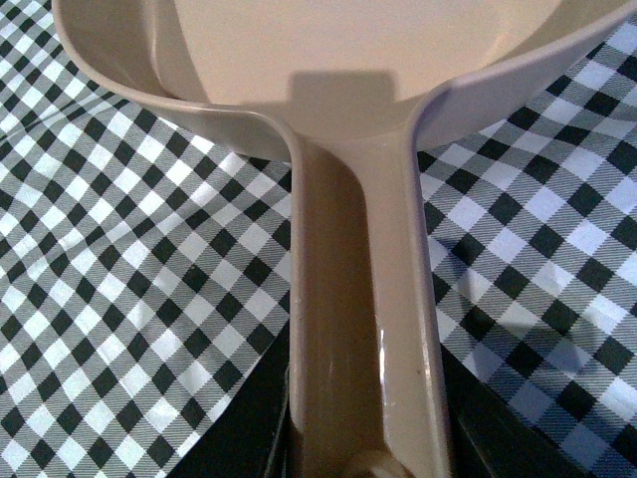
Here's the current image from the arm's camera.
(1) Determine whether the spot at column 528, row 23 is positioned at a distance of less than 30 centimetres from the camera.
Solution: yep
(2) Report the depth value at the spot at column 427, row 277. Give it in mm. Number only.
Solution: 77
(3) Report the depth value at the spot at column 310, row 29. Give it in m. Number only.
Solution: 0.172
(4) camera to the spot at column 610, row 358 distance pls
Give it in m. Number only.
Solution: 0.137
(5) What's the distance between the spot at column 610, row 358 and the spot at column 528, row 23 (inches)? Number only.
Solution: 4.9
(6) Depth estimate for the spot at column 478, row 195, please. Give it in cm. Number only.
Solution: 15.6
